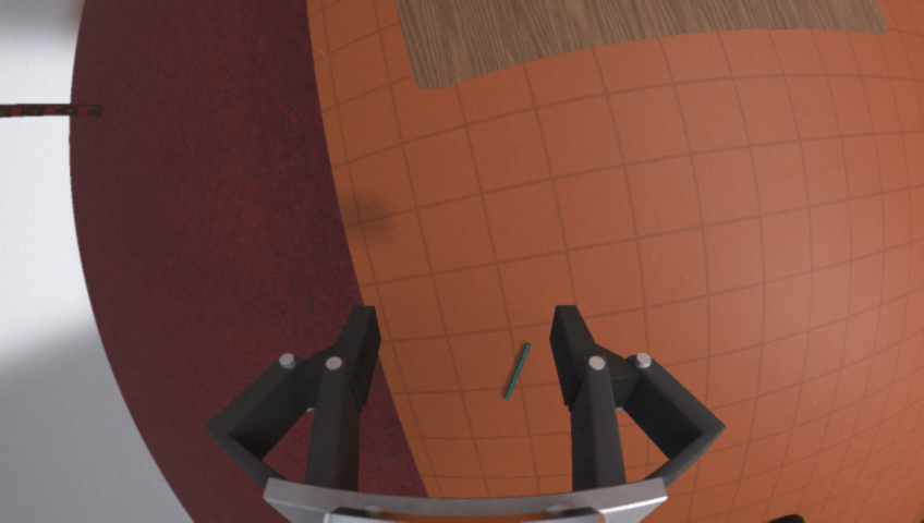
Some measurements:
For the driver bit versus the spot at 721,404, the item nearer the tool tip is the driver bit.
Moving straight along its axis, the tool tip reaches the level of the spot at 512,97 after 13.5 cm.
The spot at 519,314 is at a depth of 23.1 cm.
